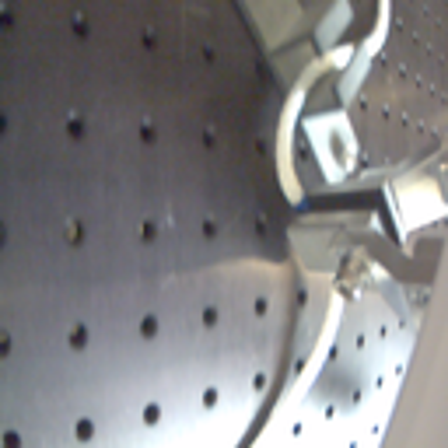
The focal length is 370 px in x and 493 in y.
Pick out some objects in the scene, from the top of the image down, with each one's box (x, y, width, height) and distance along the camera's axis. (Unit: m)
1. white cable: [276, 0, 116, 206], 0.146 m
2. silver metal bracket: [301, 46, 70, 140], 0.168 m

